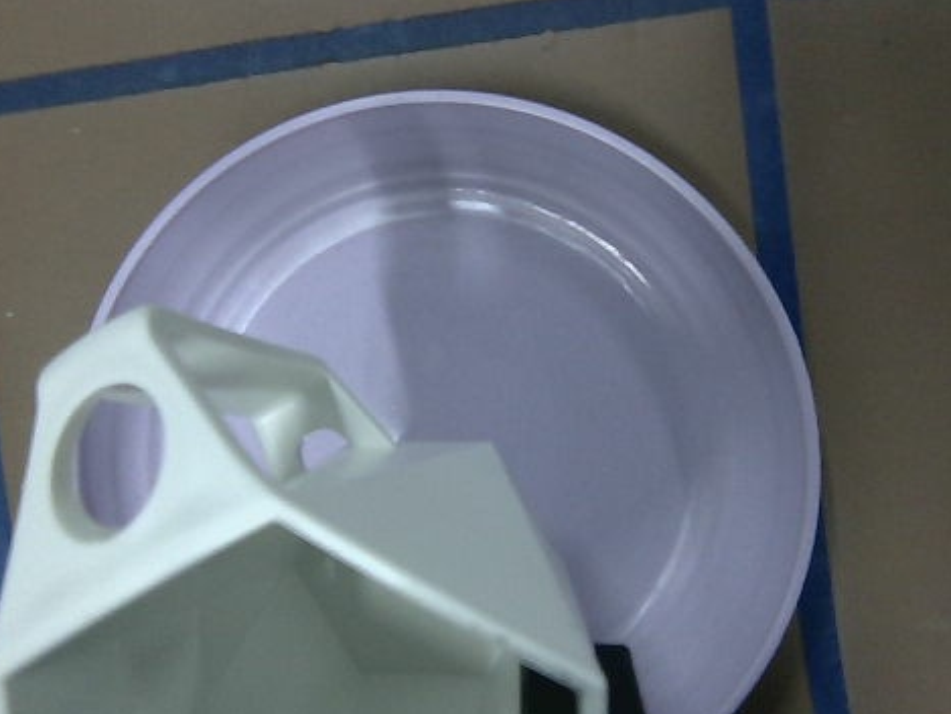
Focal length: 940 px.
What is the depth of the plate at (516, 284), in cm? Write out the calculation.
Actual size: about 17.9 cm
Edge pixels: (248, 144), (806, 559)
Size in pixels = sqrt((806 - 248)^2 + (559 - 144)^2) = 695 px
Depth = focal length * actual size / size in pixels = 940 * 17.9 / 695 = 24.2 cm
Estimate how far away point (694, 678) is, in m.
0.257
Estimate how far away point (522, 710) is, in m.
0.136
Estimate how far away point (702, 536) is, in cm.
26.1
